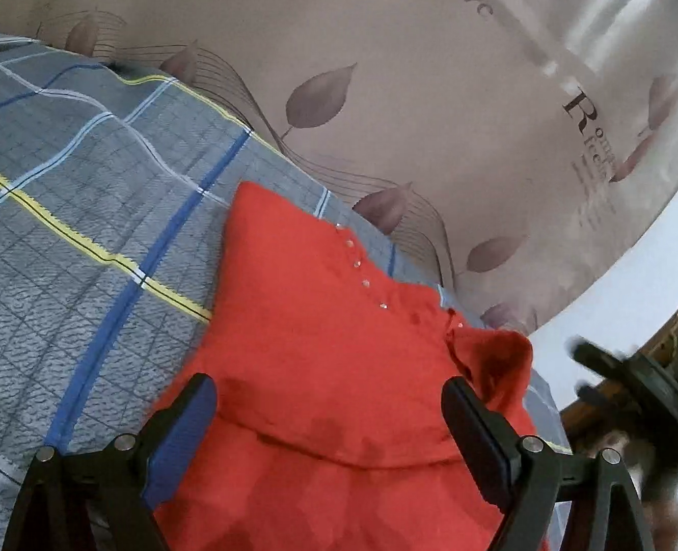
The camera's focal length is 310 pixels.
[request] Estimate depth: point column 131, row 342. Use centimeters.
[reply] About 11 cm
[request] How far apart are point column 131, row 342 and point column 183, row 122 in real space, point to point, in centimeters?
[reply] About 22 cm
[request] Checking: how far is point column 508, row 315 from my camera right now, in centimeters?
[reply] About 48 cm
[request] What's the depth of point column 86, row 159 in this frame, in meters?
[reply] About 0.14 m
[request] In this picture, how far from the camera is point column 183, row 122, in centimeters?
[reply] About 24 cm
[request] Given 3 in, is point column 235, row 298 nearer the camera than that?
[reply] No
